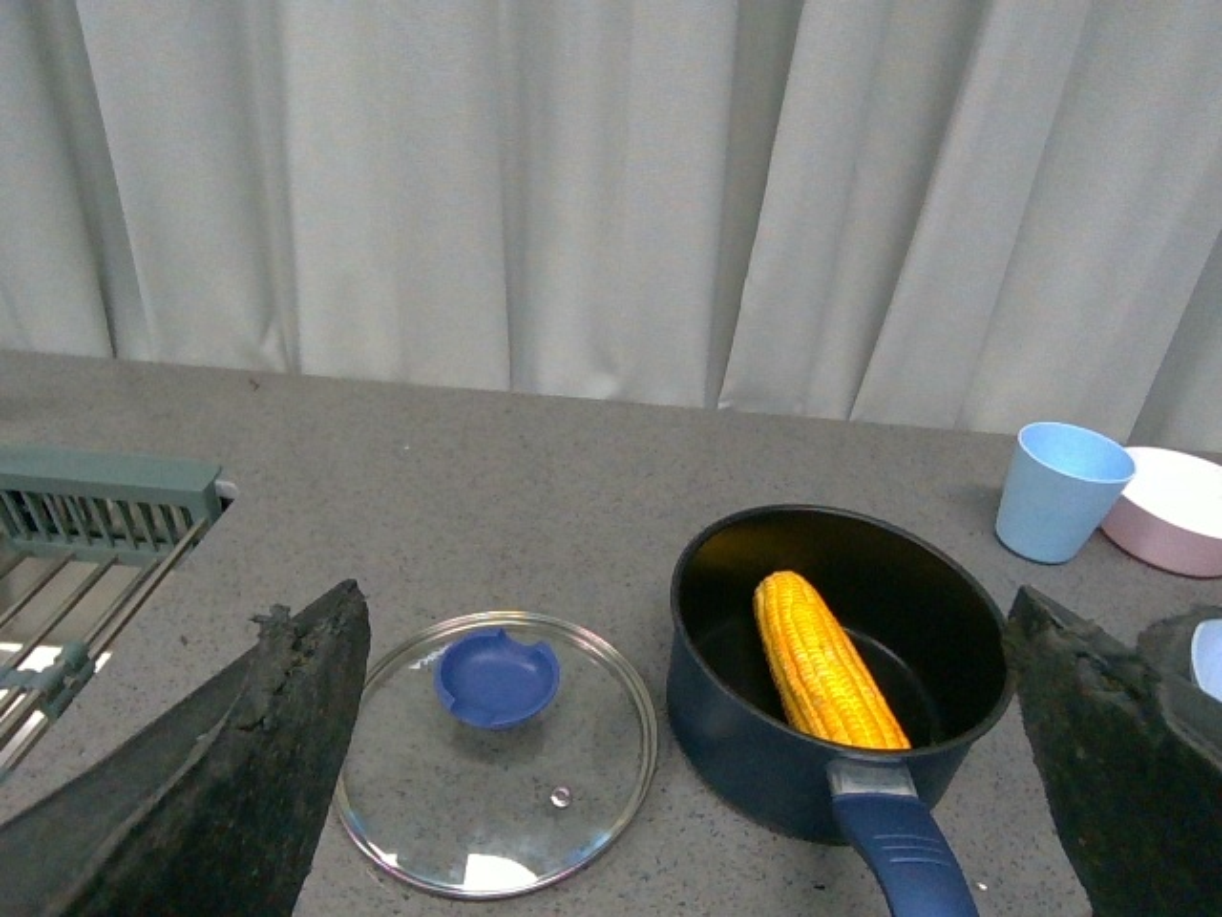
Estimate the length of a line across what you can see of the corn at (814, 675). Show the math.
Real span ≈ 4.5 cm
Edges: (780, 695), (856, 651)
Apparent span = sqrt((856 - 780)^2 + (695 - 651)^2) = 88 px
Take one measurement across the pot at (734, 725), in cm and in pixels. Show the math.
Real span ≈ 17.9 cm
Edges: (833, 844), (847, 511)
Apparent span = sqrt((847 - 833)^2 + (844 - 511)^2) = 333 px
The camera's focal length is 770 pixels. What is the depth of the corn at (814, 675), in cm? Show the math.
Distance from the camera = focal length * real span / apparent span = 770 * 4.5 / 88 = 39.4 cm
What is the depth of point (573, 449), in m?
0.648
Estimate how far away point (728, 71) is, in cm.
55.1
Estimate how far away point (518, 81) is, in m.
0.581
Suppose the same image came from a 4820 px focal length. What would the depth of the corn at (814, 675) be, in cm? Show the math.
Distance from the camera = focal length * real span / apparent span = 4820 * 4.5 / 88 = 246.5 cm
